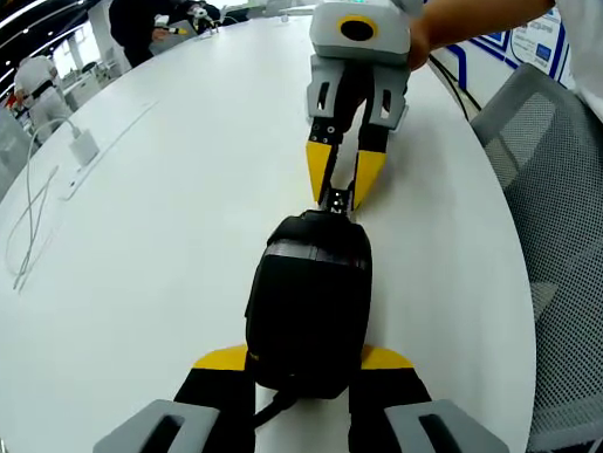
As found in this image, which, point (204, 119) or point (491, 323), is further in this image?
point (204, 119)

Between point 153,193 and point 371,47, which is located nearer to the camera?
point 371,47

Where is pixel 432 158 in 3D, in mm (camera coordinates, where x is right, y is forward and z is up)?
(148, 246, 79)

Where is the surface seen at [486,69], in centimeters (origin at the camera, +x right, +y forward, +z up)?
(188.3, 162.5, 165.6)

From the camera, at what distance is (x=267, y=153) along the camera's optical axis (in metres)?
0.259

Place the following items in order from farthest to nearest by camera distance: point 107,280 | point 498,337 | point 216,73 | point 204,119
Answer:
point 216,73 → point 204,119 → point 107,280 → point 498,337

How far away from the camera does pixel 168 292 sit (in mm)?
169

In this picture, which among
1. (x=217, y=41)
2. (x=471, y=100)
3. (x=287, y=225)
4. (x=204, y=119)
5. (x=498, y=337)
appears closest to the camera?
(x=287, y=225)

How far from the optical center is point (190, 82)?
0.449 metres

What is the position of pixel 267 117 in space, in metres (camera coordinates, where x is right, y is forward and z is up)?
(-0.046, 0.308, 0.146)

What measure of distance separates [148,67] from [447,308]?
116.0 centimetres

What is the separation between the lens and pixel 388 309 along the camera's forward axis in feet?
0.506

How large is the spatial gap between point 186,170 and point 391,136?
242 millimetres

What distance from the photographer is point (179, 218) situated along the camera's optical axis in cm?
21.3

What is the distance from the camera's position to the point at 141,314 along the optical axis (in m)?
0.158

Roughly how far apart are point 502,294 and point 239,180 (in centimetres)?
26.3

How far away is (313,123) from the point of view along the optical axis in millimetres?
192

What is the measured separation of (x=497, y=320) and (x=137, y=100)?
737mm

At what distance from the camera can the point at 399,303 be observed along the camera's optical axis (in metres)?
0.156

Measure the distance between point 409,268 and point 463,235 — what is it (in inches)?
2.65

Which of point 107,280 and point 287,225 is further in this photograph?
point 107,280

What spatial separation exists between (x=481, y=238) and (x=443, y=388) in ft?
0.447

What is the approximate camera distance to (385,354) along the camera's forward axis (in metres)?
0.093
